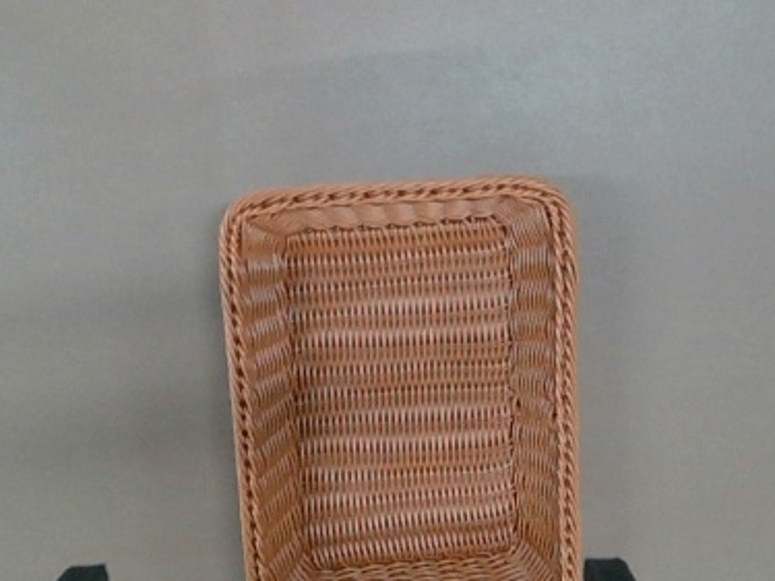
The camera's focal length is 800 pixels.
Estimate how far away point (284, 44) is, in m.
0.588
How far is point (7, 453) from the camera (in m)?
0.636
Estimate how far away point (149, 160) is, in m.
0.602
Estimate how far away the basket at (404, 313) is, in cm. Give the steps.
Physical span ≈ 24.3 cm
Opposite edges: (237, 421), (575, 403)
Span in pixels = √((575 - 237)² + (421 - 403)²) = 338 px
Depth = focal length · physical span / span in pixels = 800 · 24.3 / 338 = 57.5 cm
